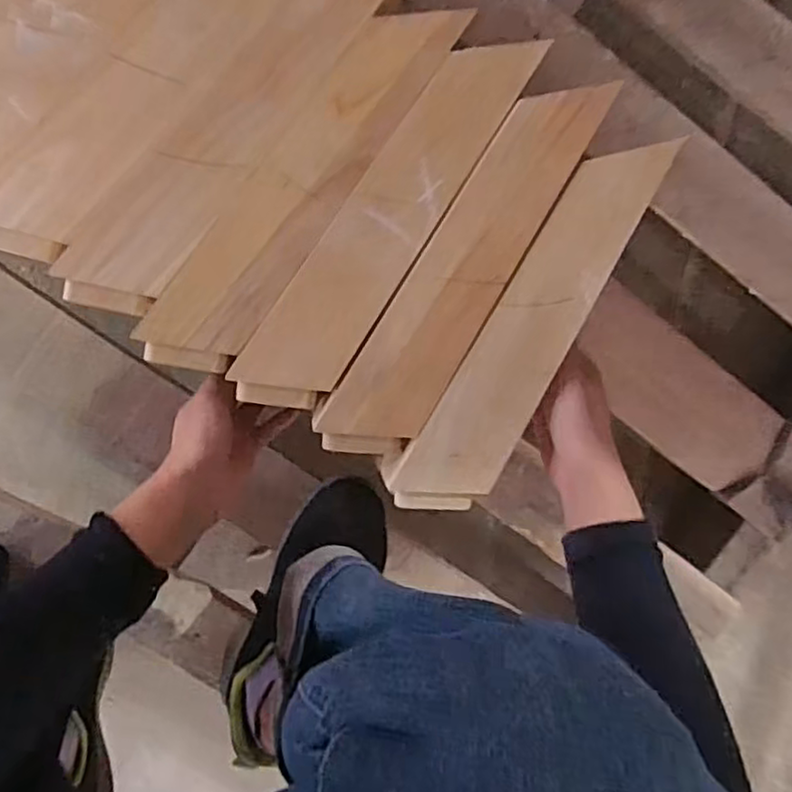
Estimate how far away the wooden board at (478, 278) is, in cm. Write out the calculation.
Endpoints: (581, 88), (358, 438)
Real size ≈ 28.0 cm
Size in pixels = √((581 − 358)² + (438 − 88)²) = 415 px
Focal length ≈ 670 px
Depth = focal length × real size ÷ size in pixels = 670 × 28.0 ÷ 415 = 45.2 cm
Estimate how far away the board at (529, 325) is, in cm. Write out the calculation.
Endpoints: (659, 144), (413, 508)
Real size ≈ 29.7 cm
Size in pixels = √((659 − 413)² + (508 − 144)²) = 439 px
Depth = focal length × real size ÷ size in pixels = 670 × 29.7 ÷ 439 = 45.3 cm
